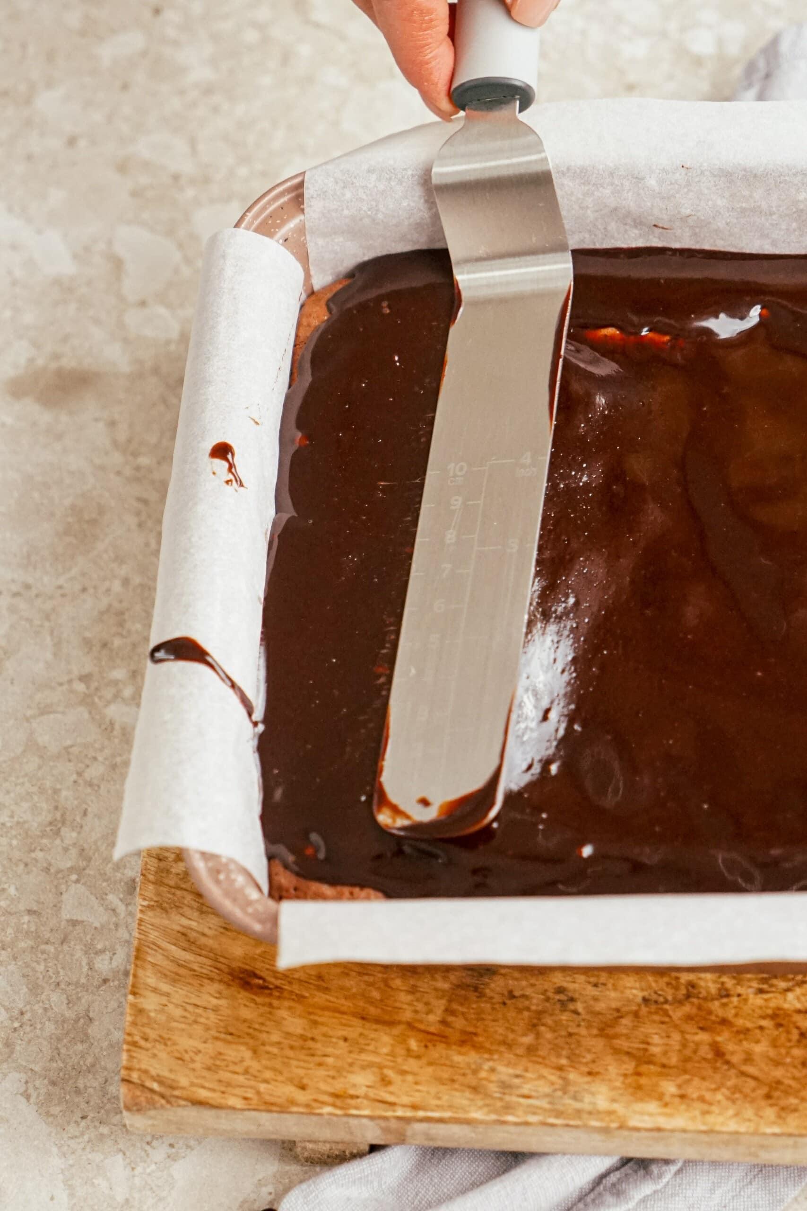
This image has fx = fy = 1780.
Give me the depth of the chocolate drip near x=198, y=658. Reply in plain English.
=> About 20.1 in from the camera.
What's the overall length of the chocolate drip near x=198, y=658? Reply in plain English.
=> Best guess, 1.3 in.
